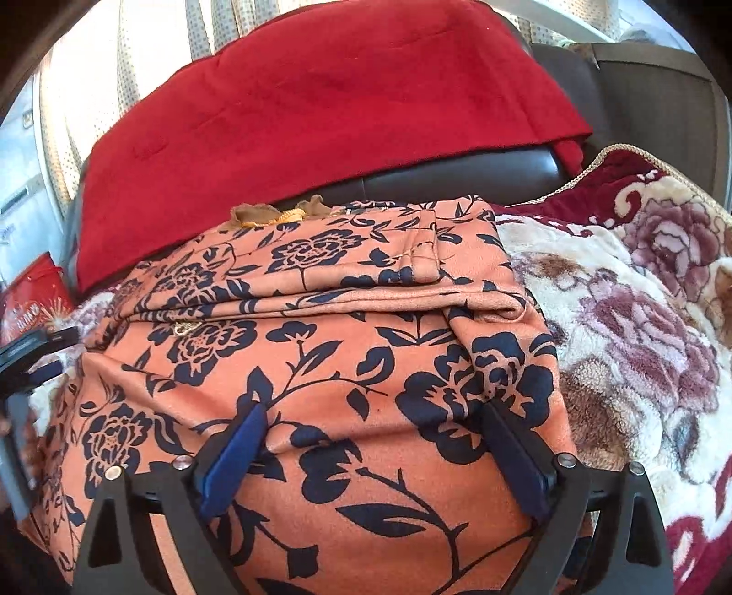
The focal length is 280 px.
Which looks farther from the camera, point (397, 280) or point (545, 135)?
point (545, 135)

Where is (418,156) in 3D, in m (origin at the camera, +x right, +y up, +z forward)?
(0.068, 0.230, 0.346)

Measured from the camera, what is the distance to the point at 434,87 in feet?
1.022

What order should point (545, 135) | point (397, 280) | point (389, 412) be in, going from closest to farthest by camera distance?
1. point (389, 412)
2. point (397, 280)
3. point (545, 135)

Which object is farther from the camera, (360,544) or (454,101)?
(454,101)

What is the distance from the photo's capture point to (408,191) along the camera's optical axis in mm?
368

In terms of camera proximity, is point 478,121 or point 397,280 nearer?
point 397,280

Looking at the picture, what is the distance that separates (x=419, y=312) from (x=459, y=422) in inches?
2.30

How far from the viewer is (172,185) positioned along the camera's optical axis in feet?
1.330

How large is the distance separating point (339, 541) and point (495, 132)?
0.464 m

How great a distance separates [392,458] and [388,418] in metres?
0.015

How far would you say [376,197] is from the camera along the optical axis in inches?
14.77

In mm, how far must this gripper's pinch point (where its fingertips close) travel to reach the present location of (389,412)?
30

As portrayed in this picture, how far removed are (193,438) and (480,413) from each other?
128mm

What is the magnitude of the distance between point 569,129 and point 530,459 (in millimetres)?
489

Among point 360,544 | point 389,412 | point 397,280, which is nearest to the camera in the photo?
point 360,544

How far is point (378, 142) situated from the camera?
34.7 cm

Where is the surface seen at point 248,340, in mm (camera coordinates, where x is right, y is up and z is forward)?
(-66, -11, 142)

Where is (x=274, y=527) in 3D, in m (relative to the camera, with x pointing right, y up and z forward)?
(-0.034, -0.074, 0.076)

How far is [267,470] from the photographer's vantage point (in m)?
0.092

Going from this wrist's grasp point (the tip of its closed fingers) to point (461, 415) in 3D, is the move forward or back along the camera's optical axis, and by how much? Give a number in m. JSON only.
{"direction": "back", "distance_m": 0.030}

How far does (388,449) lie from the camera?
0.095m

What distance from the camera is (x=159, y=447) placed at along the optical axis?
0.334 ft

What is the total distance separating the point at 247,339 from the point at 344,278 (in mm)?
62

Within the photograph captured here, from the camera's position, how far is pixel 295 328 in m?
0.143

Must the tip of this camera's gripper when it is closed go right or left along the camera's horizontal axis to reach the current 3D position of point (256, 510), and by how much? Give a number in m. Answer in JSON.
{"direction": "left", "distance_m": 0.043}

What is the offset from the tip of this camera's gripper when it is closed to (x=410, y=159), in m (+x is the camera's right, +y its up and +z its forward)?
(0.056, 0.262, 0.220)
